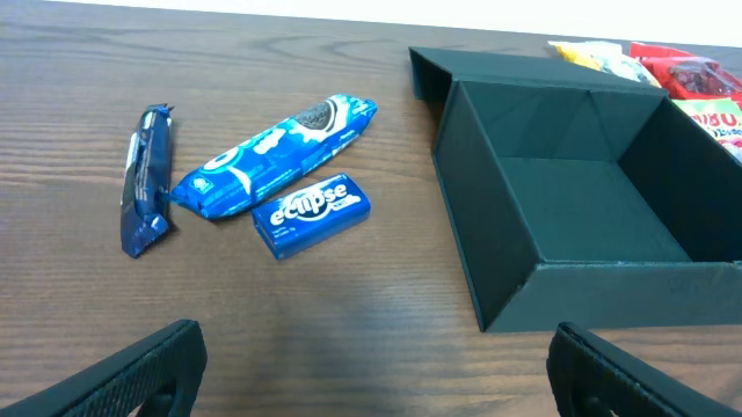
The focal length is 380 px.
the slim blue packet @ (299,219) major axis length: 78 mm
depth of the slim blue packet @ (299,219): 258 mm
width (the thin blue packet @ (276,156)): 42 mm
